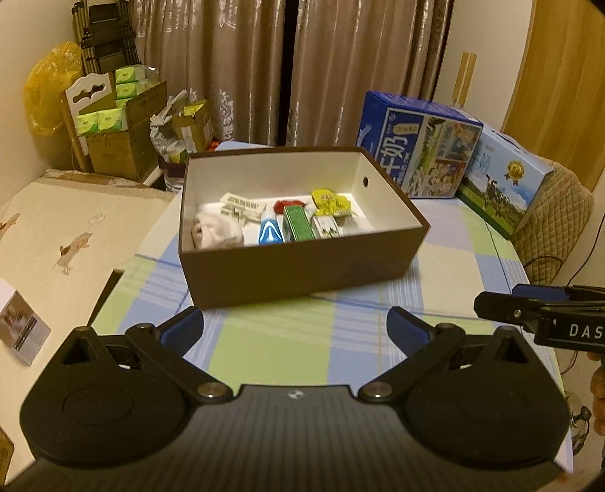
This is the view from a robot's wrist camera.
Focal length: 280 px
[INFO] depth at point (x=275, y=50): 125 cm
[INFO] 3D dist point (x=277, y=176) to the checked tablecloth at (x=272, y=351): 33 cm
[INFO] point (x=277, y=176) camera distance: 54 cm
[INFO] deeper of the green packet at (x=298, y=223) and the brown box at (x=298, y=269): the green packet
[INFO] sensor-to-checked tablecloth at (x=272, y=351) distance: 34 cm
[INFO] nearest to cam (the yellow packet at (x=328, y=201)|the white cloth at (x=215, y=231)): the white cloth
